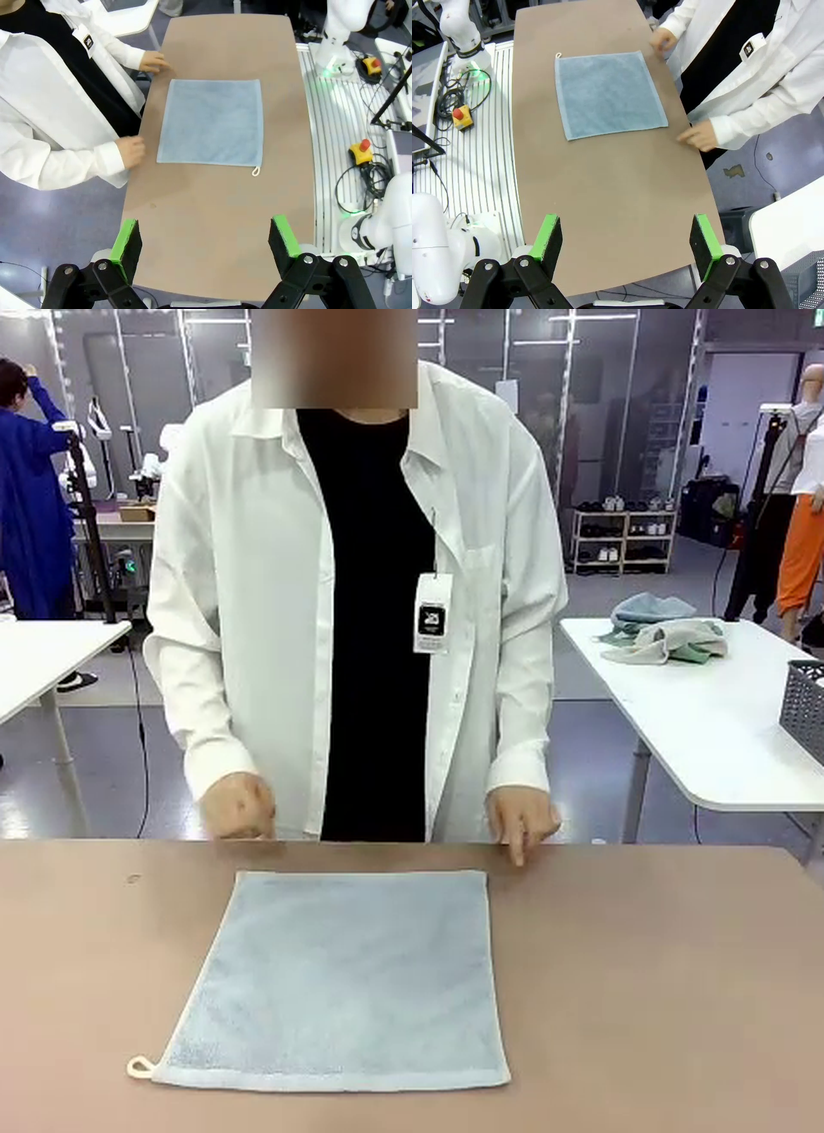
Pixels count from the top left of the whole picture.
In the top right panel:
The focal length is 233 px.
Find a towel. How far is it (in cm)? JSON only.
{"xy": [608, 93], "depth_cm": 78.5}
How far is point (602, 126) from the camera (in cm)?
74.3
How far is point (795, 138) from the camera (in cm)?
201.3
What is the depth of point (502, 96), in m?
0.88
